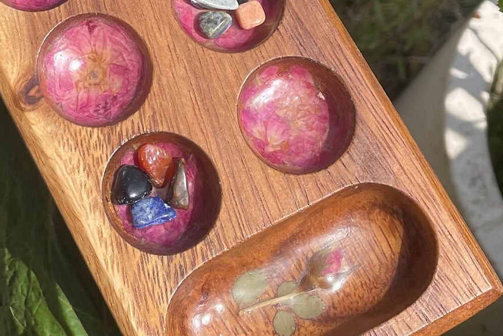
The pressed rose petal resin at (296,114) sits 55 centimetres from the camera.
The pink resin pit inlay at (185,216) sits 53 centimetres from the camera.
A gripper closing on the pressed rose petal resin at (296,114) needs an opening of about 5 centimetres.
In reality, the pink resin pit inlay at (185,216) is 4 centimetres wide.
